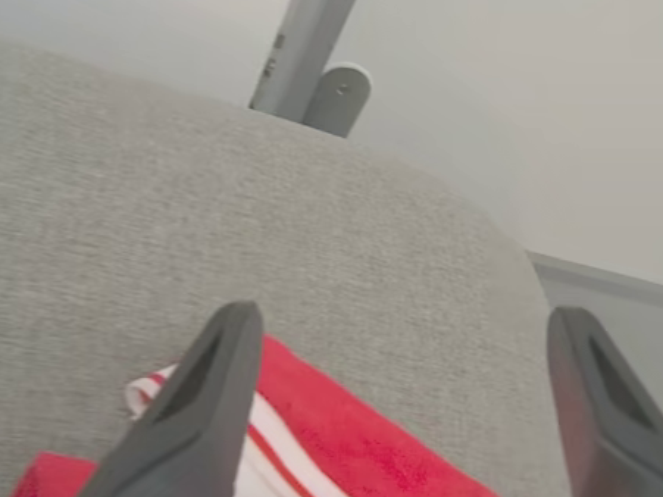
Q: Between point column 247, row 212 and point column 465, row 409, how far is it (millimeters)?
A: about 130 millimeters
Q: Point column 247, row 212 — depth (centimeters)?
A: about 33.0 centimeters
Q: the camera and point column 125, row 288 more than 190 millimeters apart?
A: yes
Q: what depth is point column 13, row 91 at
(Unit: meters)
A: about 0.318 meters
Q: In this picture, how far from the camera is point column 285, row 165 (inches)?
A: about 14.3 inches
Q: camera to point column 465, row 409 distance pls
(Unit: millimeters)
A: about 319 millimeters
